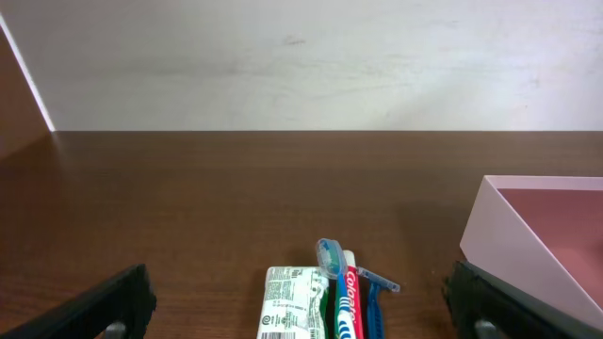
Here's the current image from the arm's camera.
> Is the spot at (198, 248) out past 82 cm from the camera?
no
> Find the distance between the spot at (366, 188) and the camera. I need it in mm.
It's 446 mm away.
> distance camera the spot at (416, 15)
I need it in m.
I'd say 0.52 m.
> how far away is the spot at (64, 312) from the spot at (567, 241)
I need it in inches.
That's roughly 17 in.
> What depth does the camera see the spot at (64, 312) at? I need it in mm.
It's roughly 64 mm from the lens.
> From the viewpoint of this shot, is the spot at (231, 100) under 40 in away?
yes
